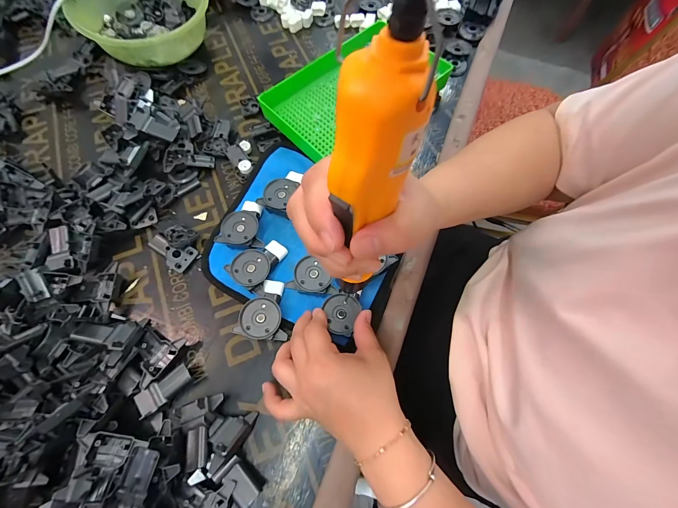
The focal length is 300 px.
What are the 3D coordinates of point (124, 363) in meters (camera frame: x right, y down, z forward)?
(-0.219, 0.111, 0.311)

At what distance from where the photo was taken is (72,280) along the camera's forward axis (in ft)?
1.128

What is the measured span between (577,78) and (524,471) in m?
1.844

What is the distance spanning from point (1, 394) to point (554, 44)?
2.193 meters

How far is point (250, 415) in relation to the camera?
0.305m

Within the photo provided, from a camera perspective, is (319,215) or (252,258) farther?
(252,258)

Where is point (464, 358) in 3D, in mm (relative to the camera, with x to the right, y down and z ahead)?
(118, 98, 287)

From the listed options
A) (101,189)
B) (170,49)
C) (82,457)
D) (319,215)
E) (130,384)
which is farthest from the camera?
(170,49)

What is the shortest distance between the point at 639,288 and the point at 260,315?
30.0cm

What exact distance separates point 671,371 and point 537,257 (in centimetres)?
11.3

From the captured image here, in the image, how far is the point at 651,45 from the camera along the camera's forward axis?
2.270 ft

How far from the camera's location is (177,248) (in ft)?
1.193

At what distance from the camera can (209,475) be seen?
10.61 inches

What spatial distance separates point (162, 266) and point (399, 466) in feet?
1.067

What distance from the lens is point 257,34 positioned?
52.0 cm

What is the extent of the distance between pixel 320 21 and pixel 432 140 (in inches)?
12.20

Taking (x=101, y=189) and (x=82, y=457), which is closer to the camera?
(x=82, y=457)

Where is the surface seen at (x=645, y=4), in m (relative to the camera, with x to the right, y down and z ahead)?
(1.189, -0.968, 1.181)

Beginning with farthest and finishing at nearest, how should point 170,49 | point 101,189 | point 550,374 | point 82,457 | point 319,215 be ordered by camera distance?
point 170,49
point 101,189
point 82,457
point 550,374
point 319,215

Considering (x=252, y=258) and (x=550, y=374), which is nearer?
(x=550, y=374)

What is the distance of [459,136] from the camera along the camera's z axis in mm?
427

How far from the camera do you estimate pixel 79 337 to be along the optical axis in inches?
12.11

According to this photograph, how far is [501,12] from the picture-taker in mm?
496
